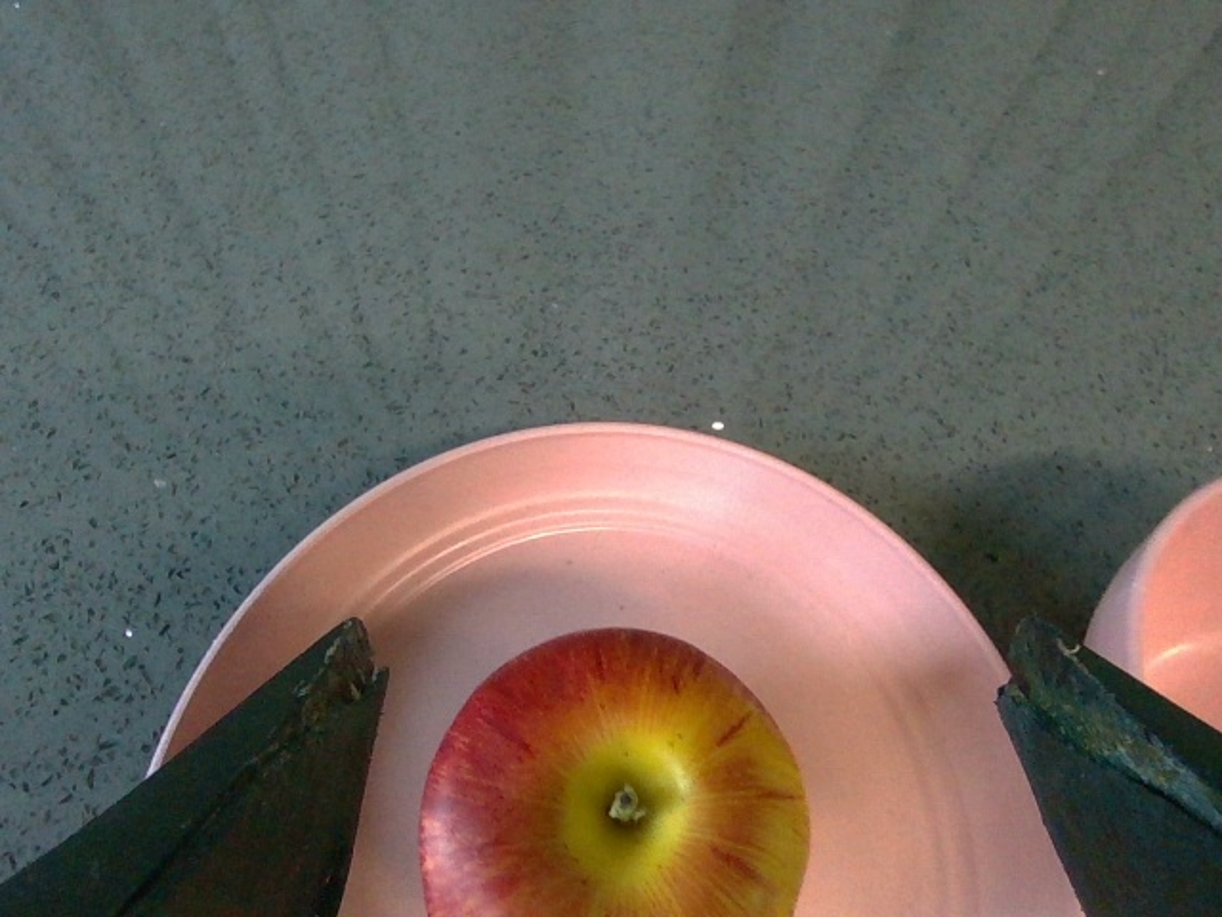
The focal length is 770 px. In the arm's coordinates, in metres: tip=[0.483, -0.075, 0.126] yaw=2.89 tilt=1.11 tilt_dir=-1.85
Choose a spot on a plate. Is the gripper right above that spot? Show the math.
Plate: at (802, 554)
Going straight down, the gripper lands at: (644, 703)
Error right in the picture: about 0.051 m
Error up in the picture: about 0.056 m
Picture right, in the arm's axes = (cos(yaw), sin(yaw)) = (cos(2.89), sin(2.89)) = (-0.969, 0.249)
Picture up, in the arm's axes = (-sin(yaw), cos(yaw)) = (-0.249, -0.969)
Move = error right * picture right + error up * picture up = 0.051 * (-0.969, 0.249) + 0.056 * (-0.249, -0.969) = (-0.063, -0.042) m
Goal = tip + move = (0.483, -0.075) + (-0.063, -0.042) = (0.420, -0.117) m
Distance to move = sqrt((-0.063)^2 + (-0.042)^2) = 0.076 m
Lined up (within 0.02 m)? 0.076 >= 0.02, so no
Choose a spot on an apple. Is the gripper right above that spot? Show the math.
Apple: at (615, 791)
Going straight down, the gripper lands at: (644, 703)
Error right in the picture: about -0.005 m
Error up in the picture: about -0.015 m
Picture right, in the arm's axes = (cos(yaw), sin(yaw)) = (cos(2.89), sin(2.89)) = (-0.969, 0.249)
Picture up, in the arm's axes = (-sin(yaw), cos(yaw)) = (-0.249, -0.969)
Move = error right * picture right + error up * picture up = -0.005 * (-0.969, 0.249) + (-0.015) * (-0.249, -0.969) = (0.009, 0.013) m
Goal = tip + move = (0.483, -0.075) + (0.009, 0.013) = (0.492, -0.062) m
Distance to move = sqrt(0.009^2 + 0.013^2) = 0.016 m
Lined up (within 0.02 m)? 0.016 < 0.02, so yes
